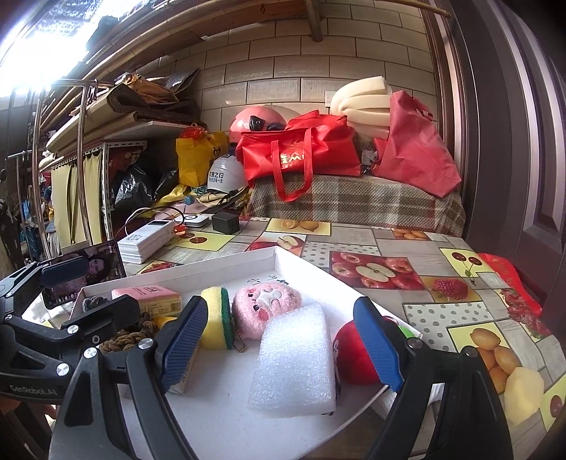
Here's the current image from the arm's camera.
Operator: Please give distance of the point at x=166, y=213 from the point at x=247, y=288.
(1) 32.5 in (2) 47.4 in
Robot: (1)
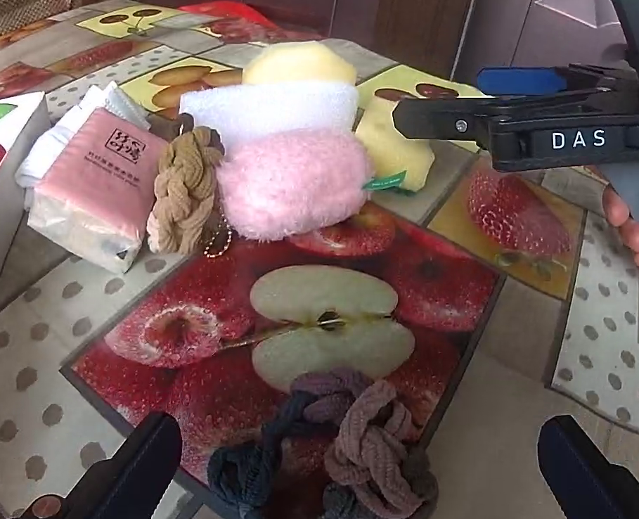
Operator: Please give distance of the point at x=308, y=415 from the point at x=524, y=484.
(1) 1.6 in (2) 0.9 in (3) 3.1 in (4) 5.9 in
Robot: (3)
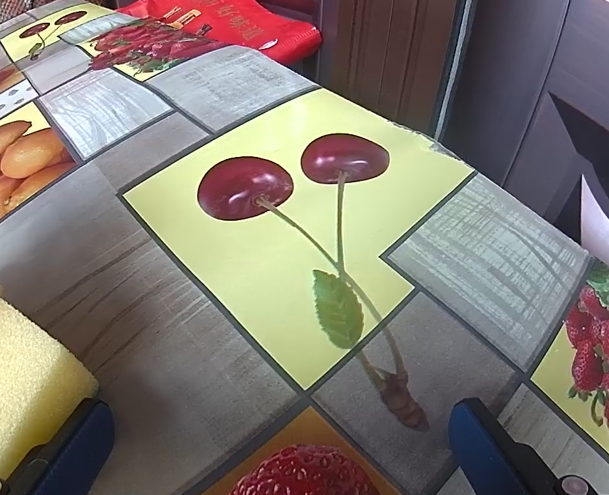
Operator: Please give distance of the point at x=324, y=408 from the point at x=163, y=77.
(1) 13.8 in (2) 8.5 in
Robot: (2)
